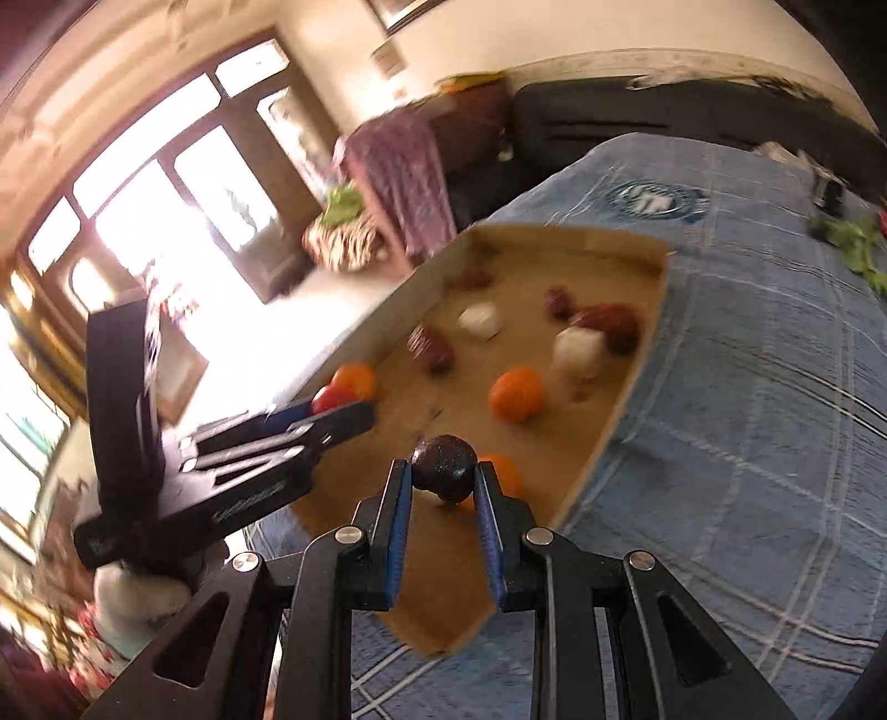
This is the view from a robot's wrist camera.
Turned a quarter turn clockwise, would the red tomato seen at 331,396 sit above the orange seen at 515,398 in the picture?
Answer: Yes.
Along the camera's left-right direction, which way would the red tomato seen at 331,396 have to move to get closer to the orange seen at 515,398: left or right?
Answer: Right.
